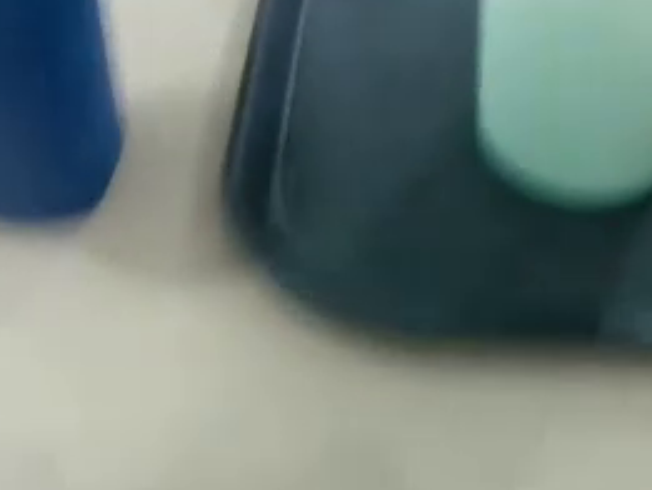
(1) Can you tell how far the spot at (241,296) is from the camera, in centimetres?
Solution: 25.9cm
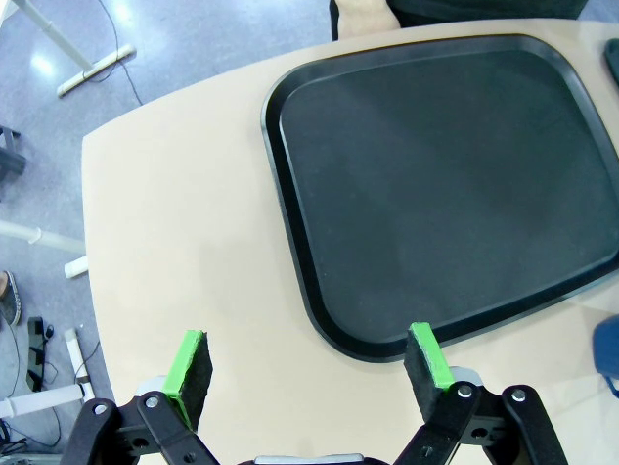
(2) Can you tell how far the spot at (154,113) is from the camera, in centimetres?
Solution: 32.7cm
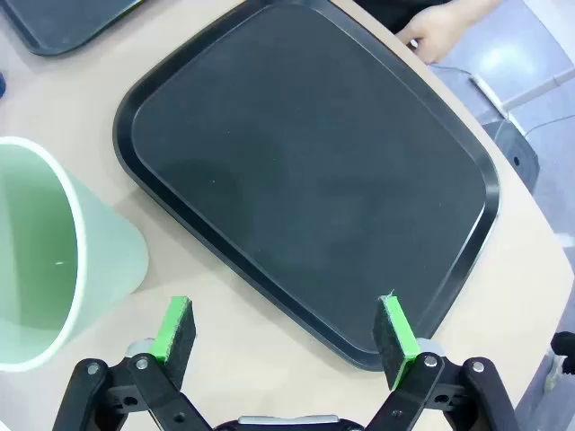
(3) Can you tell how far the spot at (246,263) is from the camera, in centimetres?
Solution: 25.2cm
